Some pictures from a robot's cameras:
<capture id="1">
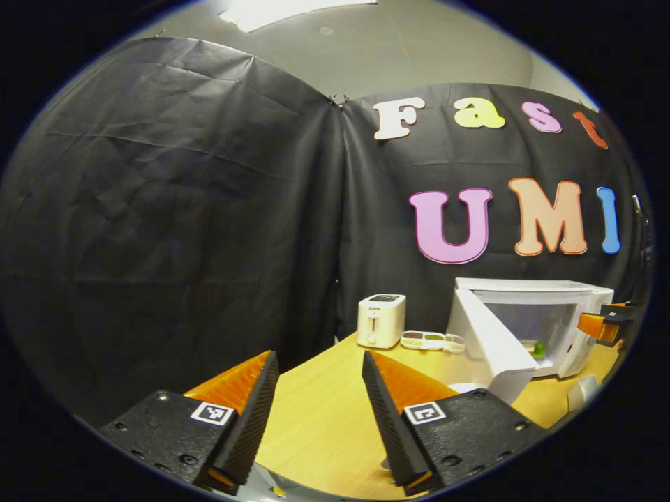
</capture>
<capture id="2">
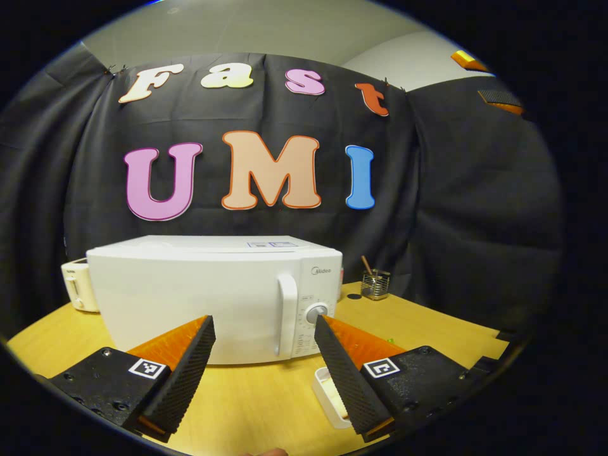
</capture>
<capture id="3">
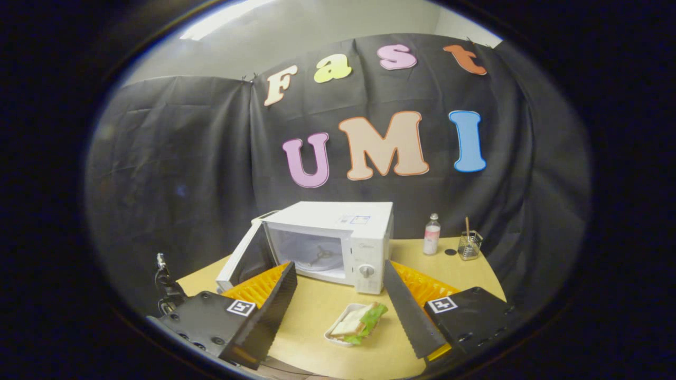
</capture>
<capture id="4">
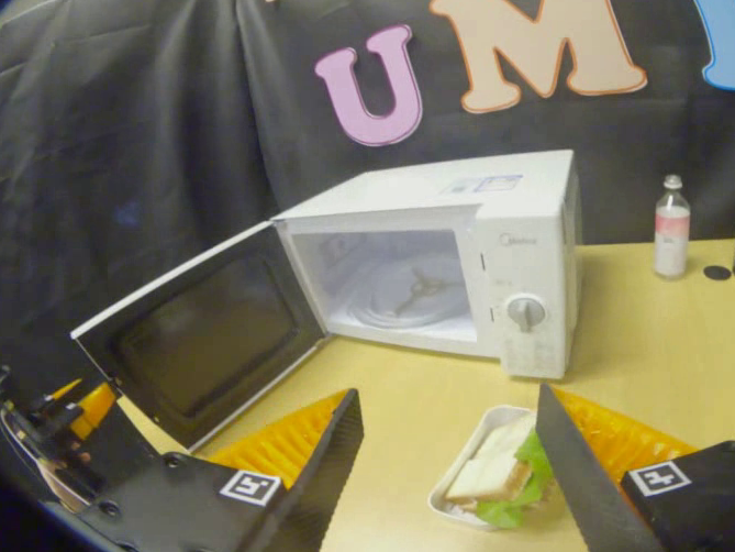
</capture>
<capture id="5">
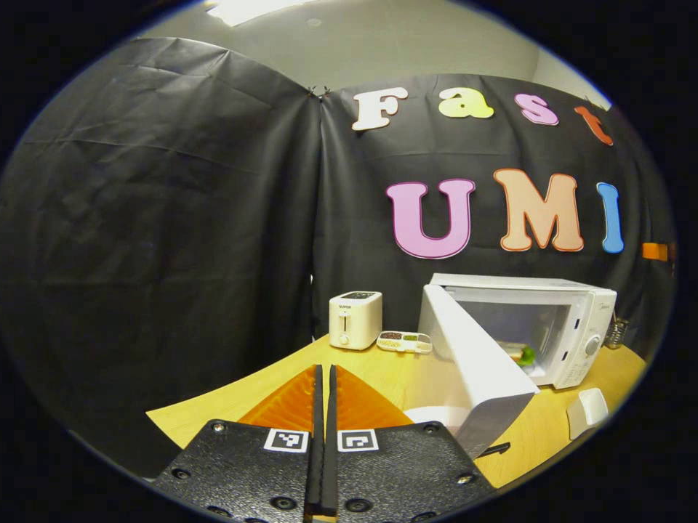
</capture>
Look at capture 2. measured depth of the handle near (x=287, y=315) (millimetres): 257
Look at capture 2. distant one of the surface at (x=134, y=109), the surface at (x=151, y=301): surface at (x=134, y=109)
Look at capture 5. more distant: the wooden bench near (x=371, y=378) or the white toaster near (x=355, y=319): white toaster
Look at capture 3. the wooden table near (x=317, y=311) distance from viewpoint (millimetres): 367
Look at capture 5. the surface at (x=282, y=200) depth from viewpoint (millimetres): 747
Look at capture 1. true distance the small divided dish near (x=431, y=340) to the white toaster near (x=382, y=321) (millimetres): 199
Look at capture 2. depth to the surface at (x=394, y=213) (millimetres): 848
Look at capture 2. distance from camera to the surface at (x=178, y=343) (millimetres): 81
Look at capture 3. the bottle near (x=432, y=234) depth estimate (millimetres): 553
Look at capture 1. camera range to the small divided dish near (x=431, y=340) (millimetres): 613
